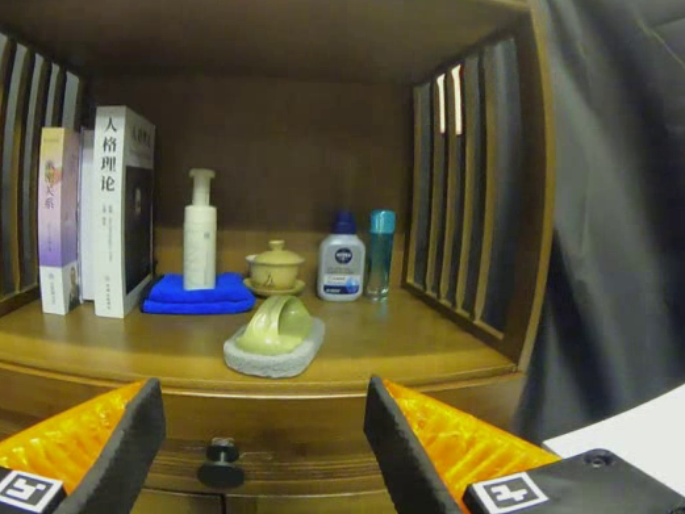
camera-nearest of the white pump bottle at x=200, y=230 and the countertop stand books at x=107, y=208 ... The countertop stand books
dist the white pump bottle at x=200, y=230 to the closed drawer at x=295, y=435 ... 32.9 cm
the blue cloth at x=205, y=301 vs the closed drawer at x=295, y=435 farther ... The blue cloth
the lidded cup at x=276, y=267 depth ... 56.7 cm
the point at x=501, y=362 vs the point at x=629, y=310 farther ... The point at x=629, y=310
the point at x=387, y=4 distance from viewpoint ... 33.8 cm
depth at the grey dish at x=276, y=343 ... 34.3 cm
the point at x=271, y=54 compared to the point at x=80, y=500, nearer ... The point at x=80, y=500
